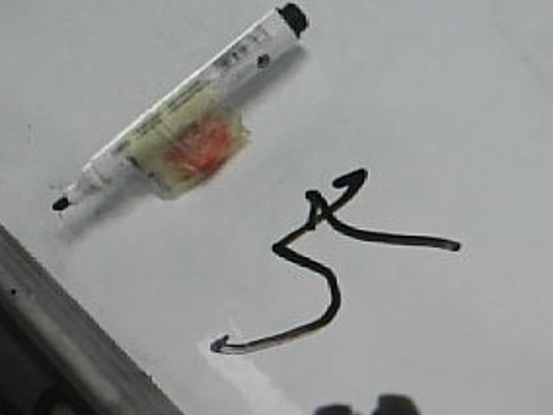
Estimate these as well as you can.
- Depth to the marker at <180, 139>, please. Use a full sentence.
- The estimated depth of the marker at <180, 139> from the camera is 402 mm.
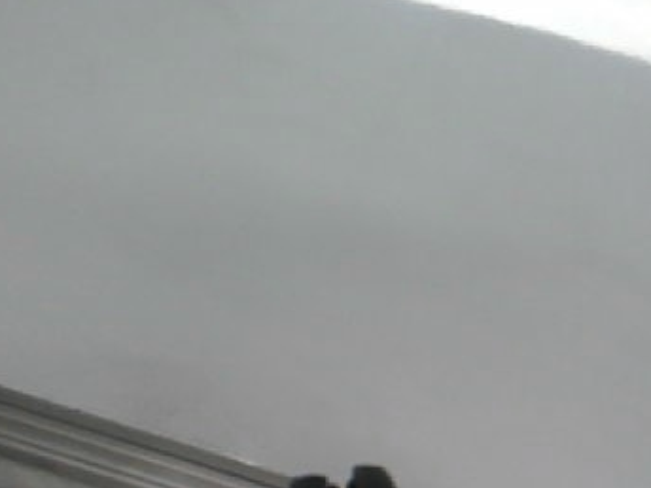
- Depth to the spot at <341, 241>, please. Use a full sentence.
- The estimated depth of the spot at <341, 241> from the camera is 173 mm.
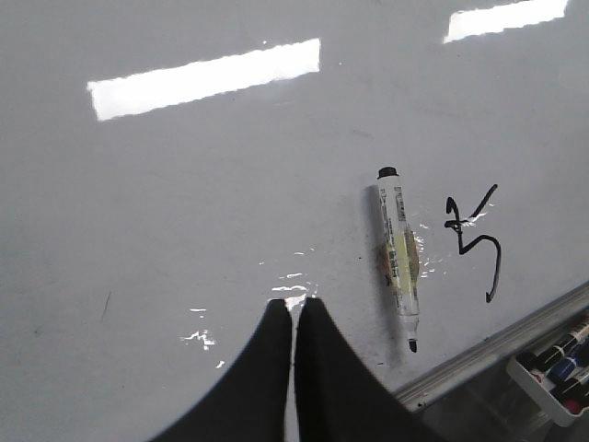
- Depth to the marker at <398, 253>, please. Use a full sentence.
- The estimated depth of the marker at <398, 253> from the camera is 324 mm.
